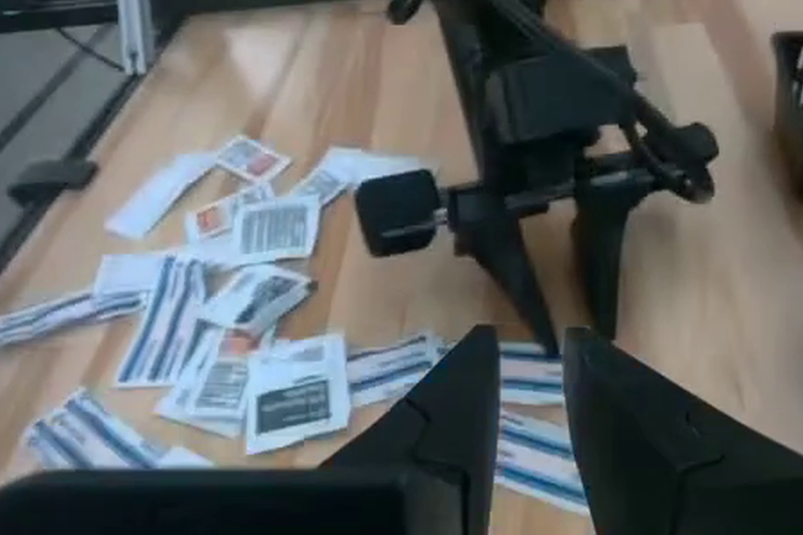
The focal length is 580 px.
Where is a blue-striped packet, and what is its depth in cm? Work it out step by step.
Pixel: (167, 335)
Edges: (144, 387), (198, 262)
Size in pixels = √((198 − 144)² + (387 − 262)²) = 136 px
Actual size ≈ 7.9 cm
Depth = focal length × actual size / size in pixels = 580 × 7.9 / 136 = 33.7 cm
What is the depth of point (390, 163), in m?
0.405
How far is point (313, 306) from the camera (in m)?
0.332
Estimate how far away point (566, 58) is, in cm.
24.7
